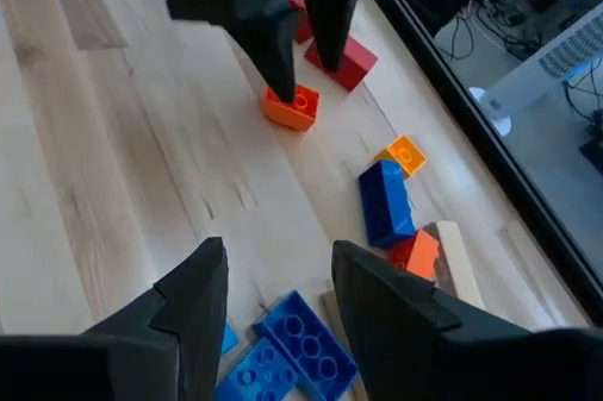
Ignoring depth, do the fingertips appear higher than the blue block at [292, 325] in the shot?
yes

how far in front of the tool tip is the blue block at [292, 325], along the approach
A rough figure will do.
~10 cm

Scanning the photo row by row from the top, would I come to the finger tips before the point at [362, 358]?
yes

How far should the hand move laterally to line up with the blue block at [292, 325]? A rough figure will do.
2 cm to the right

